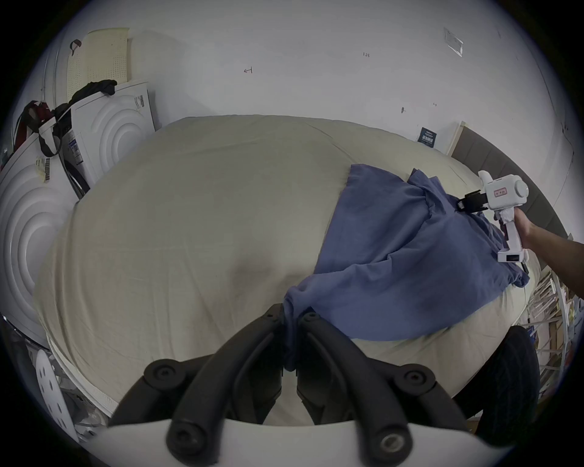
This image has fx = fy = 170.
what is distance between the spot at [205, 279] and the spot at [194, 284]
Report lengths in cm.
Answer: 1.4 centimetres
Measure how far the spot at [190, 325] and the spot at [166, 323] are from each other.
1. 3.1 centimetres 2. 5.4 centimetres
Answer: 1
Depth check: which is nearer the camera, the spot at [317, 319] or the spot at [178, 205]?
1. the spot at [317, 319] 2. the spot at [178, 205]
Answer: 1
